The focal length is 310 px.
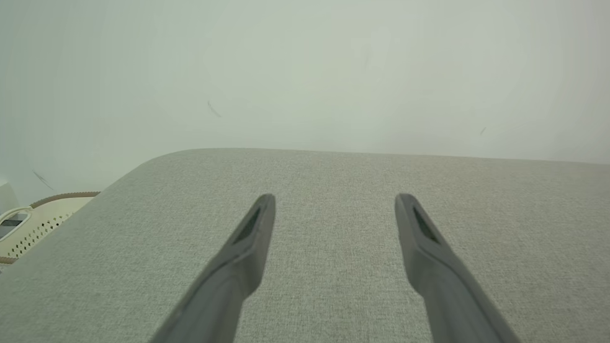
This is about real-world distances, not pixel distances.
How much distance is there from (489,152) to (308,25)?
1.428 feet

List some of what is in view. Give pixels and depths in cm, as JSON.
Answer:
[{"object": "perforated cream basket", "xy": [34, 225], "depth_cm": 69.2}]

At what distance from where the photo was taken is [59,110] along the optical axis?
0.638 metres

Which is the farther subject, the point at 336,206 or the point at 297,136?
the point at 297,136

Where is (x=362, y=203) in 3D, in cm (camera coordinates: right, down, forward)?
(5.9, 3.3, 30.8)

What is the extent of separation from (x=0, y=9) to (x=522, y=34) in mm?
959

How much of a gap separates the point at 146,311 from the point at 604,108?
792 millimetres

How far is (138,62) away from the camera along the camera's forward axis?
583mm

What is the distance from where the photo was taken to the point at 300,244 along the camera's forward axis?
26.1 cm

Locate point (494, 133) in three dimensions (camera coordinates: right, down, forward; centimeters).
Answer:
(37.7, -7.7, 57.2)

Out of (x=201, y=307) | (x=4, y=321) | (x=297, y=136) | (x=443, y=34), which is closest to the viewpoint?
(x=201, y=307)

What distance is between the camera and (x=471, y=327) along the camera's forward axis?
5.7 cm

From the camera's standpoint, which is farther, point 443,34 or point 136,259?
point 443,34

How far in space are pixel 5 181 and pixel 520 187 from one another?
1026 mm

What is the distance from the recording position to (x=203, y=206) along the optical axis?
1.049ft

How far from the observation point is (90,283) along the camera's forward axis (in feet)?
0.794

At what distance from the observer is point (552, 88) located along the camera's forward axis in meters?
0.525

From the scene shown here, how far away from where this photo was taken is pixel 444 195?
12.54 inches
